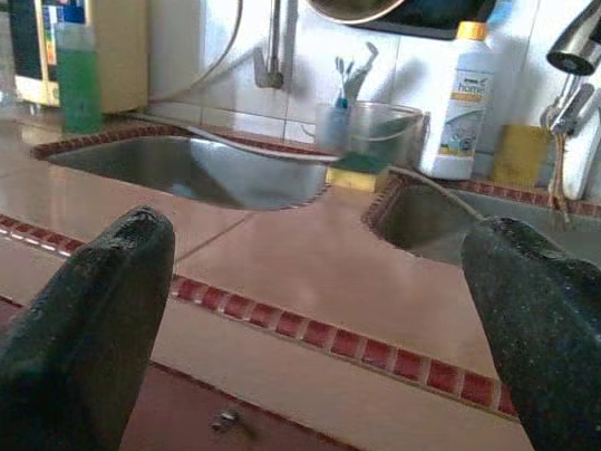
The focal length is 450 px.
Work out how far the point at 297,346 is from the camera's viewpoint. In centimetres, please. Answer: The camera is separated from the point at 297,346 by 28.8 cm.
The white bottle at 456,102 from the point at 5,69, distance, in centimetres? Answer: The direct distance between the white bottle at 456,102 and the point at 5,69 works out to 87.7 cm.
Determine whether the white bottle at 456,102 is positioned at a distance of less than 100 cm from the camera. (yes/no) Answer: yes
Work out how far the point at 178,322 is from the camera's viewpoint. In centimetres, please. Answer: Relative to the camera, the point at 178,322 sits at a depth of 32.3 cm.
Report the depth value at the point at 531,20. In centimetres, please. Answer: The point at 531,20 lies at roughly 66.7 cm from the camera.
